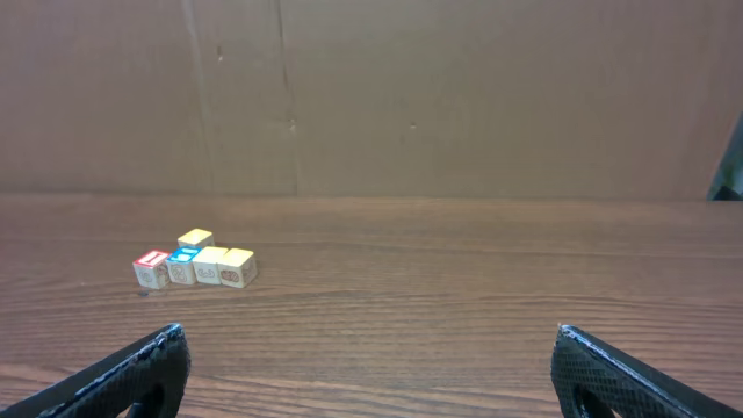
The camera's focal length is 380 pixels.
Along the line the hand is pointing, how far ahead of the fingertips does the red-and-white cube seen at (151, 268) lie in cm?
27.3
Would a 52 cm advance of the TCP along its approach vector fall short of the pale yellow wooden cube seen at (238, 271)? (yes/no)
No.
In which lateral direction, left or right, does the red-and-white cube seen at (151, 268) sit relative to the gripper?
left
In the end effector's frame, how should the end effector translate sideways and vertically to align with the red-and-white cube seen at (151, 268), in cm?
left by 24.0 and down by 16.1
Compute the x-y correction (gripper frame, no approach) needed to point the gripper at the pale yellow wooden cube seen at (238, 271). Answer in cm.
left by 14.3 and down by 16.2
